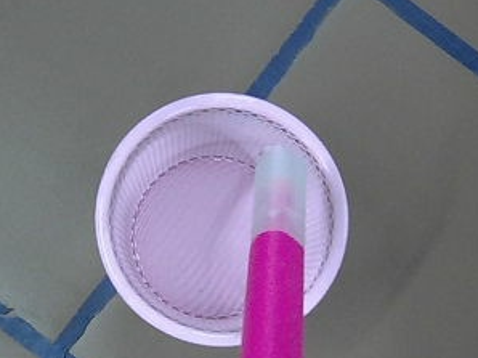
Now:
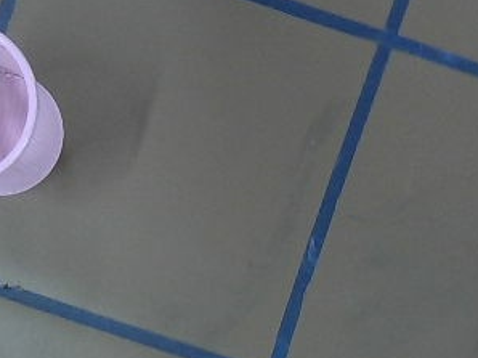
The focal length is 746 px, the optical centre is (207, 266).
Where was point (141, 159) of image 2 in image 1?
[389, 318]
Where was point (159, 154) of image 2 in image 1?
[414, 319]
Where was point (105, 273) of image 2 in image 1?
out of view
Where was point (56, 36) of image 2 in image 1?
[331, 125]
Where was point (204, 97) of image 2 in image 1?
out of view
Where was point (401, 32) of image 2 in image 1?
out of view
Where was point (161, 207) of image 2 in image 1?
out of view
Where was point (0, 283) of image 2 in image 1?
out of view
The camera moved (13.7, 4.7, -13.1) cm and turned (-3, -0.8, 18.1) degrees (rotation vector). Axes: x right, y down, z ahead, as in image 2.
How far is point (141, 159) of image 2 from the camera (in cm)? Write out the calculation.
Same point in image 1: (389, 318)
Lens distortion: small
With the camera's turn undone = (389, 318) rotated by (3, 0.8, -18.1) degrees = (401, 219)
Disparity in x = 401 − 141 = 260 px
Pixels from centre = 401 − 207 = 194 px
Depth = (focal length × move right − pixels from centre × move ahead) / disparity = (746 × 13.7 − 194 × (-13.1)) / 260 = (10220.2 − (-2541.4)) / 260 = 12761.6 / 260 = 49.1 cm
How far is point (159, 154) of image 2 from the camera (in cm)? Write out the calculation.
Same point in image 1: (414, 319)
Lens distortion: small
With the camera's turn undone = (414, 319) rotated by (3, 0.8, -18.1) degrees = (425, 212)
Disparity in x = 425 − 159 = 266 px
Pixels from centre = 425 − 207 = 218 px
Depth = (focal length × move right − pixels from centre × move ahead) / disparity = (746 × 13.7 − 218 × (-13.1)) / 266 = (10220.2 − (-2855.8)) / 266 = 13076 / 266 = 49.2 cm
